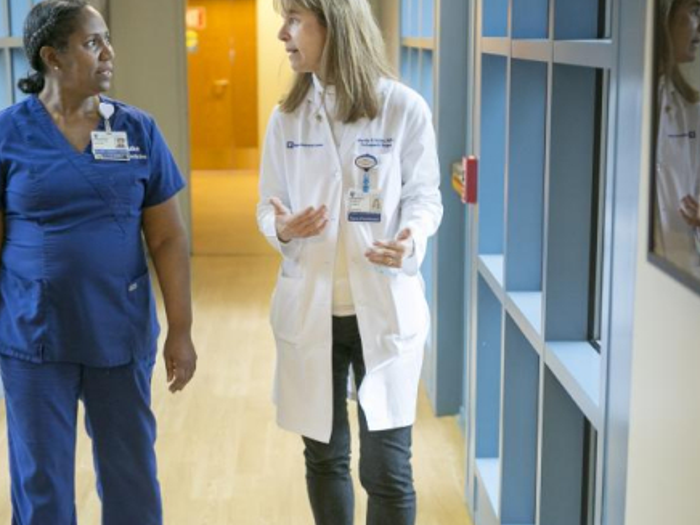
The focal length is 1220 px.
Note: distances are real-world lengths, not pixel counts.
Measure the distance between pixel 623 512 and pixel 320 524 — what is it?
1.23 metres

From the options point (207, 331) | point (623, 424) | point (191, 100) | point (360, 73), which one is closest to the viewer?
point (623, 424)

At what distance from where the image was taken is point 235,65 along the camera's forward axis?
14460mm

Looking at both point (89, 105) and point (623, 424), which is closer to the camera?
point (623, 424)

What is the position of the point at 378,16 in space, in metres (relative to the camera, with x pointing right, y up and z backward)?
(0.19, 1.70, -8.46)

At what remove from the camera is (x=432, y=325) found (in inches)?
195

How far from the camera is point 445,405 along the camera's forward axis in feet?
16.3

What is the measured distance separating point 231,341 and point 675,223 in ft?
15.4

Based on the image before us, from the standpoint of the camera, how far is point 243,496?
160 inches

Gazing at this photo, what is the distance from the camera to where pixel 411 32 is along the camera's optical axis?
243 inches

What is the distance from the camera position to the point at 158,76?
851 cm

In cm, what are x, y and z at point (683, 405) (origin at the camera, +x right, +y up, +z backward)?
(44, -19, -163)

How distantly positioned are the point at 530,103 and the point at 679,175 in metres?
1.46

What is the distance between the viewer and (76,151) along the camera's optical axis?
110 inches

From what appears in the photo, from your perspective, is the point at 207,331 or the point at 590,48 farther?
the point at 207,331

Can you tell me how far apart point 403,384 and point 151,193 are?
0.78m

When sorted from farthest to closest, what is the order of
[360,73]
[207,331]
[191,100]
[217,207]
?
[191,100], [217,207], [207,331], [360,73]

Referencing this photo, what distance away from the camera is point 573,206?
2.62 metres

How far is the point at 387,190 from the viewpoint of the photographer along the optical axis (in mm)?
2748

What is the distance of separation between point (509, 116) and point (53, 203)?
1.13 m

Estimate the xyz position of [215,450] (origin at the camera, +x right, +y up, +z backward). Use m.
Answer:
(-0.50, -0.70, -4.53)

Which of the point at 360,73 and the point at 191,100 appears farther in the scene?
the point at 191,100

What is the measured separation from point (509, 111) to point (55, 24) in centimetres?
111
